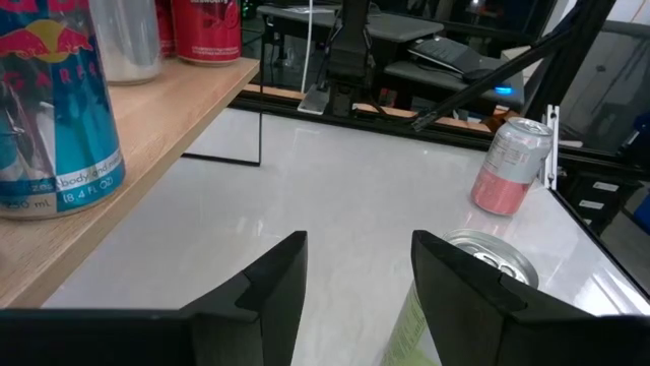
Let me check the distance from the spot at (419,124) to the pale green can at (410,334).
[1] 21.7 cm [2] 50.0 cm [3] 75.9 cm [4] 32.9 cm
2
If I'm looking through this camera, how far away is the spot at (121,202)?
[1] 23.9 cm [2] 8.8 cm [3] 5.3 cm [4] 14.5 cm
4
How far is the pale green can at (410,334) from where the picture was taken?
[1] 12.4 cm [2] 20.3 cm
2
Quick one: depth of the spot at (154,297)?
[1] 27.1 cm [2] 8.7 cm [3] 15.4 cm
1
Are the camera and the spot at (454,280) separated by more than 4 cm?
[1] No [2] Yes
2
